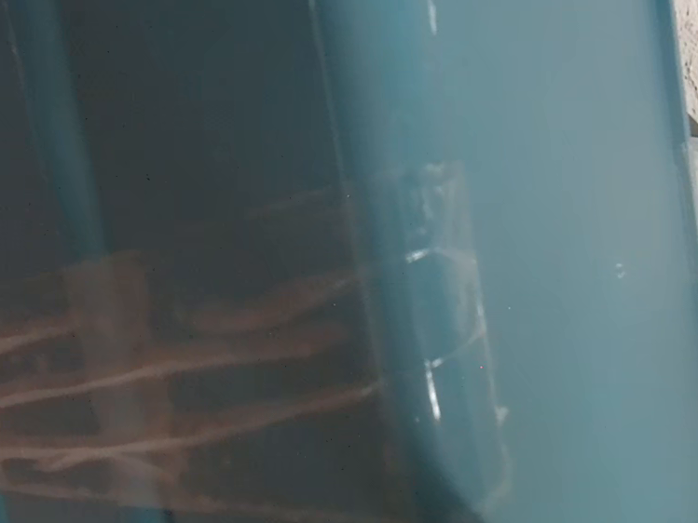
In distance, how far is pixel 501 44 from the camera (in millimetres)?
115

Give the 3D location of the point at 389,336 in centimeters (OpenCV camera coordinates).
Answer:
(0.6, 0.9, 8.0)

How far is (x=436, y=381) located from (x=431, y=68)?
0.040 meters

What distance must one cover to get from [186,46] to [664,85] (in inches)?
6.22

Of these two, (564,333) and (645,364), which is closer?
(564,333)

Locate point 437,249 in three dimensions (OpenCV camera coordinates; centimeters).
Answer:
(1.2, -0.1, 8.0)

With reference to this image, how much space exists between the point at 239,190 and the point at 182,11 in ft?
0.088

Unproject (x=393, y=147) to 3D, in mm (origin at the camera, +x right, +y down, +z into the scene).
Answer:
(6, -14, 80)

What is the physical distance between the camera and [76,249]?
0.426 ft

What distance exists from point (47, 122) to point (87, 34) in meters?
0.020

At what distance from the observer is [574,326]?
132 mm

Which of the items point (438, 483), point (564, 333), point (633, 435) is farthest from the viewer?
point (633, 435)

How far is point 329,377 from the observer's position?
0.088 m

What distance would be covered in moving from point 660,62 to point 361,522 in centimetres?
17.2

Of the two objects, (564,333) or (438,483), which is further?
(564,333)

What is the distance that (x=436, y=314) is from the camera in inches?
3.13

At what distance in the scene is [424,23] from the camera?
0.282 ft

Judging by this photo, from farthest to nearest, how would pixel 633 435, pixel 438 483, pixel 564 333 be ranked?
1. pixel 633 435
2. pixel 564 333
3. pixel 438 483

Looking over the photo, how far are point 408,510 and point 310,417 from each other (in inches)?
0.76

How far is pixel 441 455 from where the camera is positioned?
0.079 metres

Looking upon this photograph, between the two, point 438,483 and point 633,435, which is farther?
point 633,435

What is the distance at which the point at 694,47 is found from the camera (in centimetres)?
51.0

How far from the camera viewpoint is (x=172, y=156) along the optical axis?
10.6 centimetres
